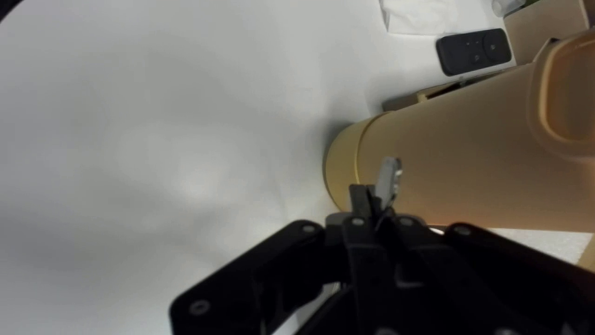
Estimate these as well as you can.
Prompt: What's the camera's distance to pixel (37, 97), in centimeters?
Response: 20.7 cm

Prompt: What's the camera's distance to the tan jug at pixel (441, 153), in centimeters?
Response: 19.3 cm

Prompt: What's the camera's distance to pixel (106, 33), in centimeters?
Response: 22.9 cm

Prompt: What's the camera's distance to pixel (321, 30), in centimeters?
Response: 31.5 cm

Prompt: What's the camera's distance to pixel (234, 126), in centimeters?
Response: 26.5 cm

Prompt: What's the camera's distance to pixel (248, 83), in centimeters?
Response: 27.4 cm

